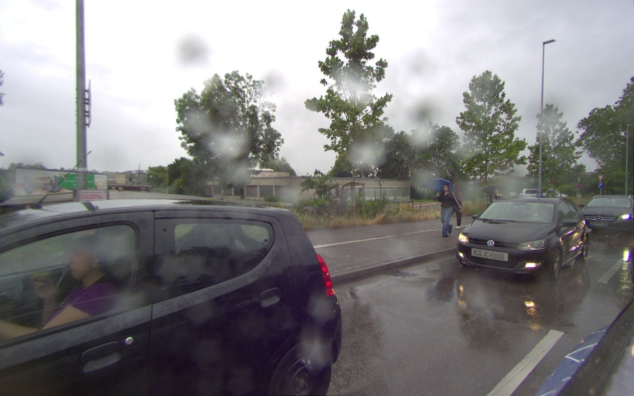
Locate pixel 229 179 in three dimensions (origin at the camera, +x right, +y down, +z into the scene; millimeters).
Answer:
(-8249, -1430, 32669)

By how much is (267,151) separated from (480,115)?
86.0 feet

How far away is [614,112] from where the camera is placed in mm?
48975

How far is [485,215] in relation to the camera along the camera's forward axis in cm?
711

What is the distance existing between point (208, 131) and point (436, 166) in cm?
4946

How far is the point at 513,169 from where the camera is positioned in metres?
20.3

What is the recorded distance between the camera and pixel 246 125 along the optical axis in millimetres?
36634

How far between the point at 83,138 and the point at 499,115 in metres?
22.7

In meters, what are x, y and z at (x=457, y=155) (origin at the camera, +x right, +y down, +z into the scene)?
(30.60, -7.90, 69.32)

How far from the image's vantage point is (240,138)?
3515cm

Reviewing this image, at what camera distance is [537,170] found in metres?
28.7

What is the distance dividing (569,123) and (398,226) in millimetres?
25713

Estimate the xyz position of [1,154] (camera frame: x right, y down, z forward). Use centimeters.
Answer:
(-3865, -475, 4069)

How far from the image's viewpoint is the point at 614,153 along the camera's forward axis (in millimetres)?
47738

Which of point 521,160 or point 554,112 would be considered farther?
point 554,112

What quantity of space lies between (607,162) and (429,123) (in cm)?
3130

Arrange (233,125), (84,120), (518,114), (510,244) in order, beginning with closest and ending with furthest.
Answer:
(510,244)
(84,120)
(518,114)
(233,125)

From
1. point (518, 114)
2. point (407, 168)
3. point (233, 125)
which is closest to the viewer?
point (518, 114)

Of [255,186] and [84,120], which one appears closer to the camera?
[84,120]

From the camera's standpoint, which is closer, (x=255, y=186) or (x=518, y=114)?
(x=518, y=114)

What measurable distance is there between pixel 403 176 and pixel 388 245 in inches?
2727

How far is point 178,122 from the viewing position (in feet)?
115

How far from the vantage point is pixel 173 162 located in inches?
2474
